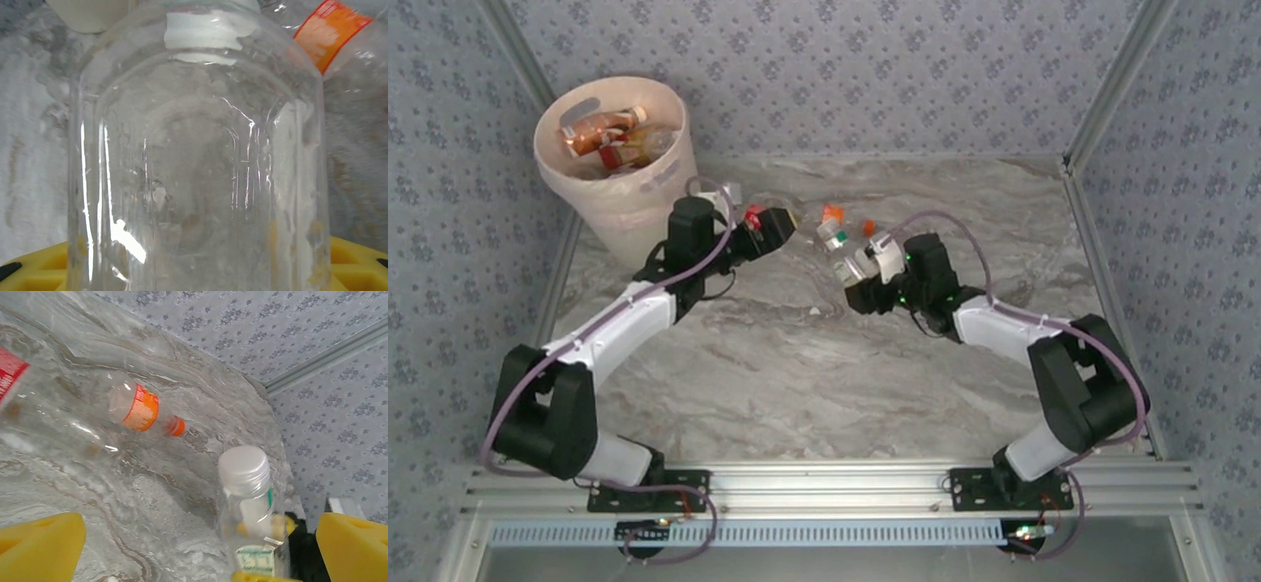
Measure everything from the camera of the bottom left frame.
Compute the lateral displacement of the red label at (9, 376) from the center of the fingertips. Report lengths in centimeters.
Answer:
Estimate: 15.7 cm left.
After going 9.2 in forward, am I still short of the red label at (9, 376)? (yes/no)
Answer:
no
